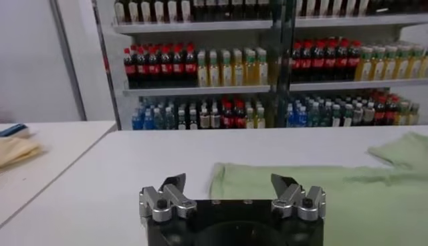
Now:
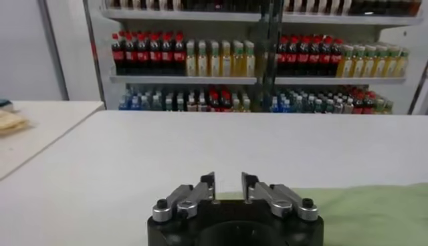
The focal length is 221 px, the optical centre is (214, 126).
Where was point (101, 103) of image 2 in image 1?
[114, 122]
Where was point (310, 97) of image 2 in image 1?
[327, 102]
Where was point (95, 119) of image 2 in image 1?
[107, 141]
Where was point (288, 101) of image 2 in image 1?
[304, 107]
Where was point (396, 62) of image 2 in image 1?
[421, 62]
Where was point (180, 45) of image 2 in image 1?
[191, 56]
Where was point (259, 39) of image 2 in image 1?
[271, 46]
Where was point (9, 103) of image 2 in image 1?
[24, 127]
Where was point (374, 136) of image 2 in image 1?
[409, 153]
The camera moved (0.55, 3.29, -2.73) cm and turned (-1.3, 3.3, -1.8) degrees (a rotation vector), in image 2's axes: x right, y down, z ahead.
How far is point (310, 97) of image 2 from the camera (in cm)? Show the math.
Match in image 1: (327, 102)
Lens distortion: small
Corrected for the turn = (327, 102) rotated by (1.3, -3.3, 1.8) degrees = (312, 101)
Parallax in y = 101 − 97 = 4 px, too small to triangulate
Depth ≈ 146.0 cm
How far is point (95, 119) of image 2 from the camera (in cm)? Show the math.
Match in image 1: (107, 141)
Lens distortion: small
Corrected for the turn = (107, 141) rotated by (1.3, -3.3, 1.8) degrees = (91, 133)
Parallax in y = 133 − 119 = 14 px
Pixels from centre = 133 − 126 = 7 px
Depth = (focal length × move down − pixels from centre × move ahead) ÷ parallax = (221 × 3.29 − 7 × (-2.73)) ÷ 14 = (727.09 − (-19.11)) ÷ 14 = 746.2 ÷ 14 = 53.3 cm
